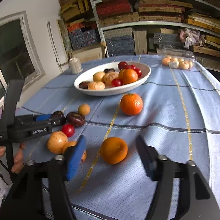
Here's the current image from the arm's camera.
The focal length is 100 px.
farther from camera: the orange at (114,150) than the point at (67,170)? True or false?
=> true
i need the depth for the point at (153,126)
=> 167 mm
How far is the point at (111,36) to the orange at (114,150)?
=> 1476 mm
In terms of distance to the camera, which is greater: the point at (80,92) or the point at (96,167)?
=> the point at (80,92)
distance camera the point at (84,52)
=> 1337 mm
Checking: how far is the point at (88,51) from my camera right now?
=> 1308 mm
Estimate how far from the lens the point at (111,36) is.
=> 1165 mm
